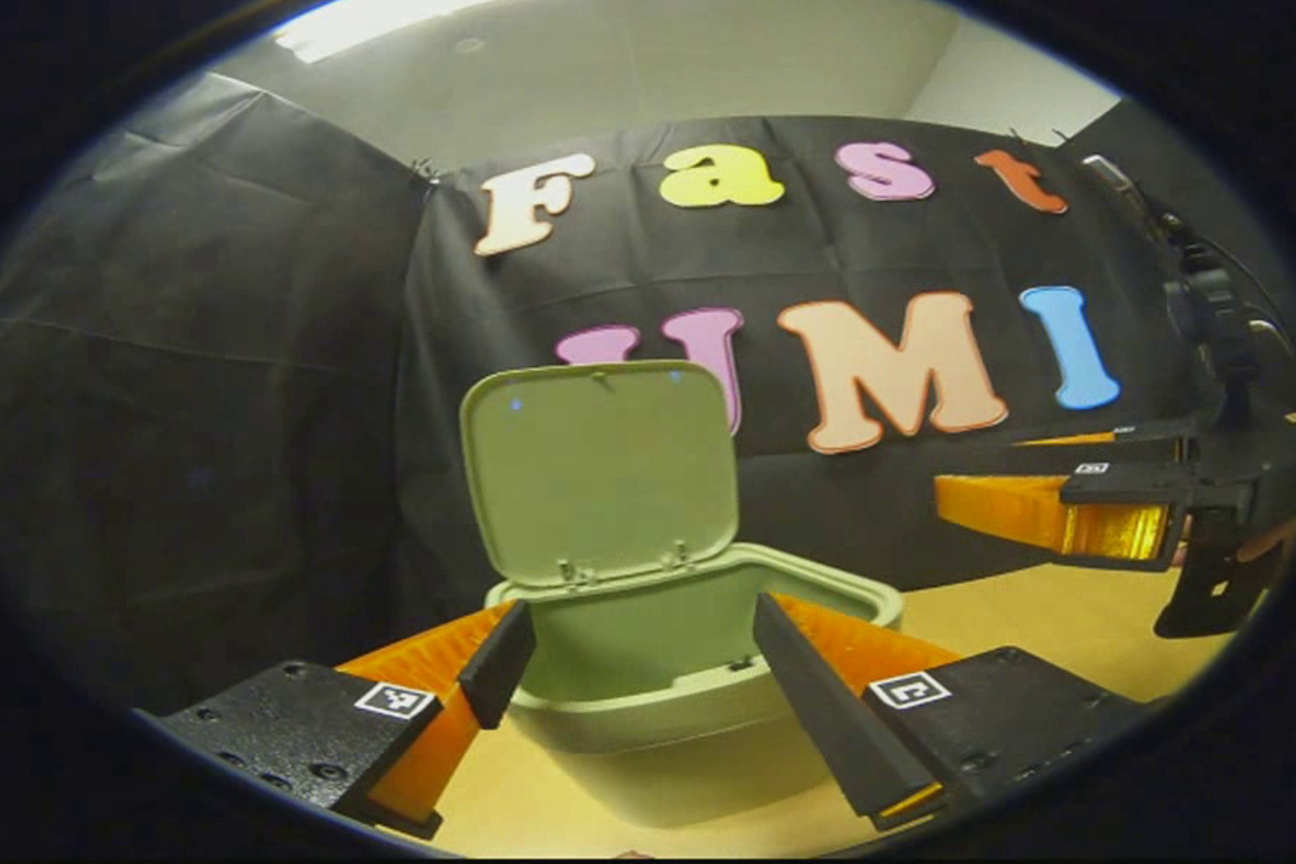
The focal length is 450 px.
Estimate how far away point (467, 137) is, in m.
1.006
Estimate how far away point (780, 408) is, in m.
0.688
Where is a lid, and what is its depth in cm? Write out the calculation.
Location: (597, 444)
Edges: (469, 488), (732, 450)
Span in pixels = √((732 − 469)² + (488 − 450)²) = 266 px
Real span ≈ 19.7 cm
Distance from the camera = focal length × real span / span in pixels = 450 × 19.7 / 266 = 33.3 cm
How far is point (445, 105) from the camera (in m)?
1.029
